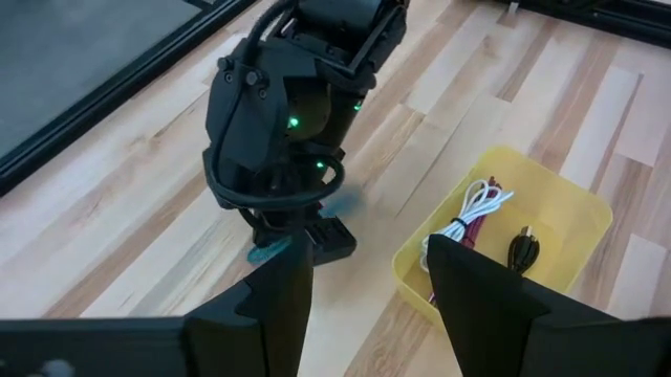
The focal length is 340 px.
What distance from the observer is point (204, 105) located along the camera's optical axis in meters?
0.51

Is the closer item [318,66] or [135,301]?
[318,66]

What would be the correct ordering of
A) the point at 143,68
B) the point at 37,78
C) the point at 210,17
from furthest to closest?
the point at 37,78, the point at 210,17, the point at 143,68

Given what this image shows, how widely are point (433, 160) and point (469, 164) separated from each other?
0.144ft

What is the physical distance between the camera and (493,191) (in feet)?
1.17

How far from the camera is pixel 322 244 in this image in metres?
0.29

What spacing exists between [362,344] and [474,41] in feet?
1.59

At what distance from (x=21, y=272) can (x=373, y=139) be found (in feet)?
1.48

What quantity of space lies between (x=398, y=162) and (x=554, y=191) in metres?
0.17

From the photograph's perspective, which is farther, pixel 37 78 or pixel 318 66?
pixel 37 78

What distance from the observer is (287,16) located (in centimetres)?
24.8

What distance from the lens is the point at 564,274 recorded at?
0.31 meters

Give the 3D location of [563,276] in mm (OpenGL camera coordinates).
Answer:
(210, -80, -314)

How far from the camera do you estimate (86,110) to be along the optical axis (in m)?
0.50

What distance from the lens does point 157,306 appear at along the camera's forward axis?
1.192 ft

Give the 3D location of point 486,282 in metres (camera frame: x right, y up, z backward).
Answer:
(0.031, -0.019, -0.072)

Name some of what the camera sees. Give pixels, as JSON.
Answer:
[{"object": "white cable", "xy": [474, 202]}]

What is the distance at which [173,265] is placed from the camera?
385 millimetres
